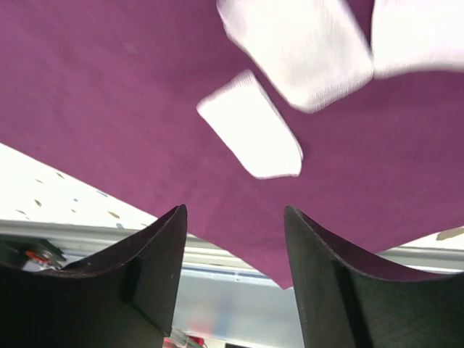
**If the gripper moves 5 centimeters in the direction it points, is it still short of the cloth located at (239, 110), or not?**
Yes.

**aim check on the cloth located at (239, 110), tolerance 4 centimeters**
Yes.

